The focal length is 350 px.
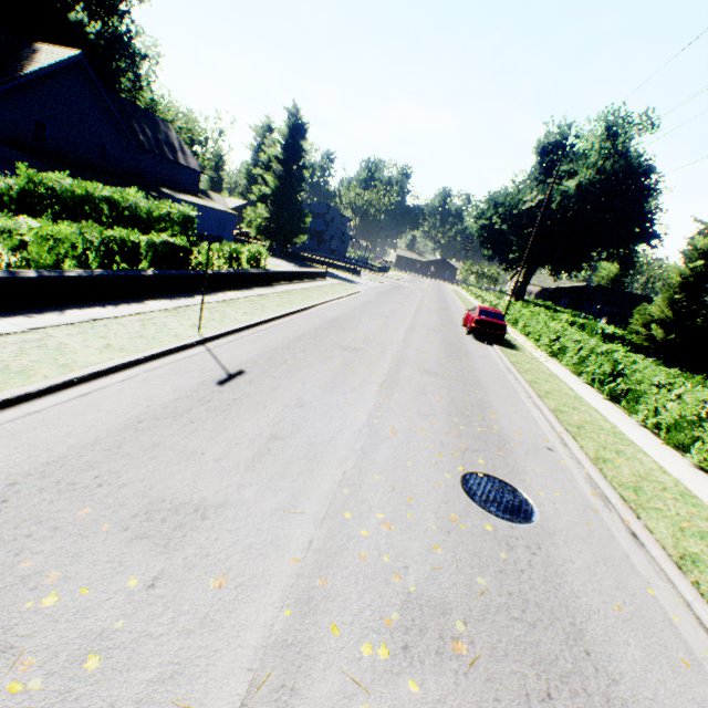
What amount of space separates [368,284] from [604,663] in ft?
106

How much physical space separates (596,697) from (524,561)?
4.38 feet

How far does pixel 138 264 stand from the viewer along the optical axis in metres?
11.2

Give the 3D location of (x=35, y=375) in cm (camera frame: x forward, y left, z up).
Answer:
(528, 474, -32)

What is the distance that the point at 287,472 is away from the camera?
4703 mm

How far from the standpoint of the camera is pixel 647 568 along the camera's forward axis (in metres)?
4.67

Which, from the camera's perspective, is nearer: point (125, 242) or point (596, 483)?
point (596, 483)

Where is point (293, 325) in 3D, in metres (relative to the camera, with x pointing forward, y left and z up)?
(12.31, 2.10, 0.98)

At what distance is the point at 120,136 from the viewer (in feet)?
98.3

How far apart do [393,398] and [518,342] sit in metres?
15.8

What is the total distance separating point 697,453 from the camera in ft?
29.2

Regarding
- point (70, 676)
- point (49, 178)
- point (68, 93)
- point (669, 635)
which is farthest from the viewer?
point (68, 93)

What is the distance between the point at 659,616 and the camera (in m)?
3.94

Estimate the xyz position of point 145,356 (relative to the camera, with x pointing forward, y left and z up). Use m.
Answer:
(6.83, 4.02, -0.05)

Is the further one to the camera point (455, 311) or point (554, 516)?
point (455, 311)

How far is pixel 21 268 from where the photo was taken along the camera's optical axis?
803 centimetres

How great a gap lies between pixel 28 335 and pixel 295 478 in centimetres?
582

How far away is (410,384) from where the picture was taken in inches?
368

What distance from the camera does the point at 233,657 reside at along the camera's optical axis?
2.58 meters

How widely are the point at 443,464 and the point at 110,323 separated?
7727mm

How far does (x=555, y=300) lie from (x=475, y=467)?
66308 mm

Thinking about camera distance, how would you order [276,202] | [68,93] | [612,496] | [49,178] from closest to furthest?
[612,496], [49,178], [68,93], [276,202]

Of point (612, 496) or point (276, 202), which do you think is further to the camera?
point (276, 202)
